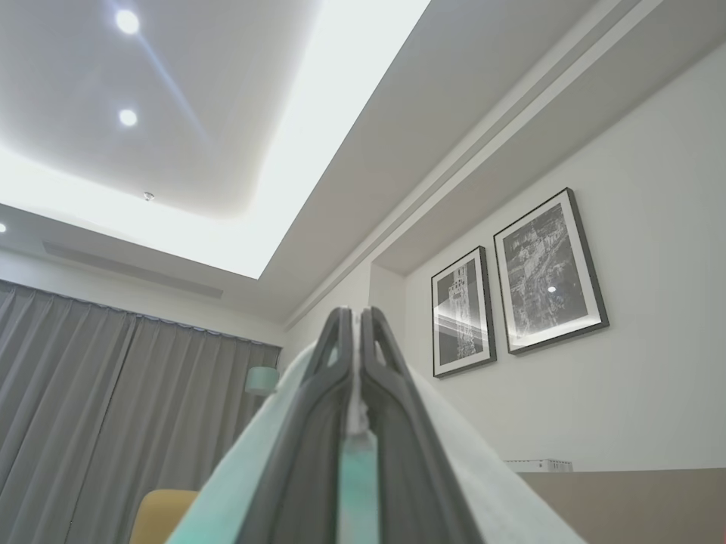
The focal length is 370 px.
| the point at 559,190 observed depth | 1.6 metres. |
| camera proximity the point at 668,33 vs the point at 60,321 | The point at 668,33. |
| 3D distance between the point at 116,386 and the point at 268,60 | 2.9 metres. |
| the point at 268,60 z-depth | 1.8 metres. |
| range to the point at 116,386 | 3.0 metres. |
